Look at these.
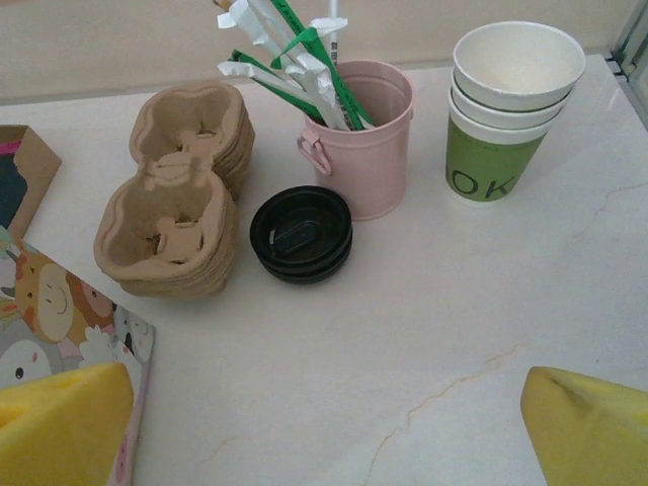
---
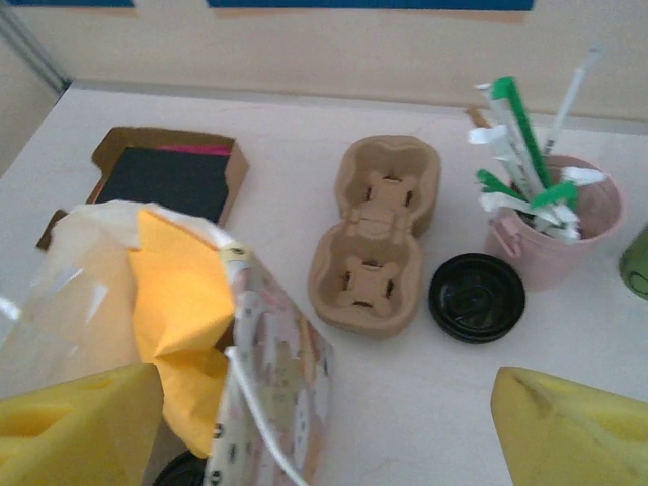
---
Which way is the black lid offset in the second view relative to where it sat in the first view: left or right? right
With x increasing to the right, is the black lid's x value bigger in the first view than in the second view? no
